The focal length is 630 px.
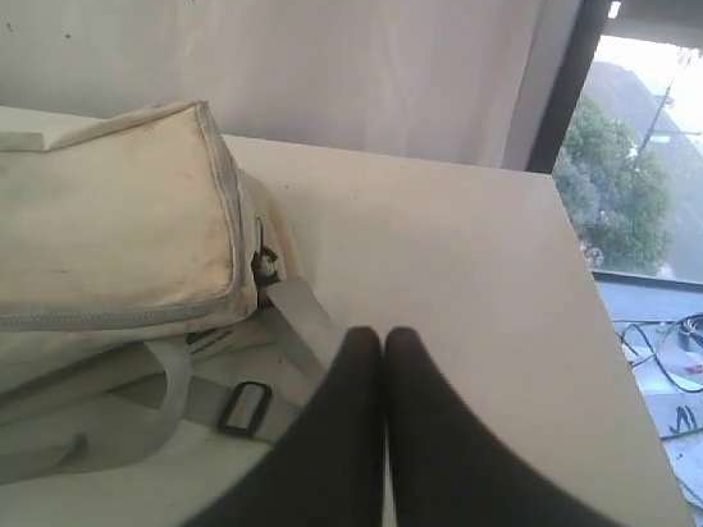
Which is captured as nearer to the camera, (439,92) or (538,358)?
(538,358)

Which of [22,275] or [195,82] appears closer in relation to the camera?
[22,275]

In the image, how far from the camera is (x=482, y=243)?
2.459ft

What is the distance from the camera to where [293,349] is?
1.739 feet

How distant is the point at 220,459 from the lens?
480 mm

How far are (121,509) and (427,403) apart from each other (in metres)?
0.415

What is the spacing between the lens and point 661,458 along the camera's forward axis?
53.8cm

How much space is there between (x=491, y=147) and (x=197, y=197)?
1.749 ft

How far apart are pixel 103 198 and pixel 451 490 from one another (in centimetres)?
53.1

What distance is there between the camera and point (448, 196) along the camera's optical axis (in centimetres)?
82.6

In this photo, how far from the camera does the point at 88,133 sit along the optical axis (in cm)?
57.7

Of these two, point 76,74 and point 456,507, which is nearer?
point 456,507

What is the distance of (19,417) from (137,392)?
0.268 ft

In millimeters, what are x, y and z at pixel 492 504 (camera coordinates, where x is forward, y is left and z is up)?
(66, -14, -24)

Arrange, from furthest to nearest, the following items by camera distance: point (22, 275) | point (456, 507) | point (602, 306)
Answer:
point (602, 306) > point (22, 275) > point (456, 507)

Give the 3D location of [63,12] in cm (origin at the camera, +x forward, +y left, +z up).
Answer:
(79.1, 36.2, 31.7)

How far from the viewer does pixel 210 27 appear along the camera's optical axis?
31.63 inches

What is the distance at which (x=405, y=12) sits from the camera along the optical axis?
79.5 centimetres

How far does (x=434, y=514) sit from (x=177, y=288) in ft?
1.504

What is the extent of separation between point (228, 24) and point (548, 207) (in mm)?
484

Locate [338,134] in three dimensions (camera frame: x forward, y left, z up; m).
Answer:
(0.908, 0.019, 0.187)

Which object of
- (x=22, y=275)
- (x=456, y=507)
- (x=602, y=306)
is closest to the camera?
(x=456, y=507)

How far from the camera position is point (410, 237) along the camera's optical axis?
2.421 ft
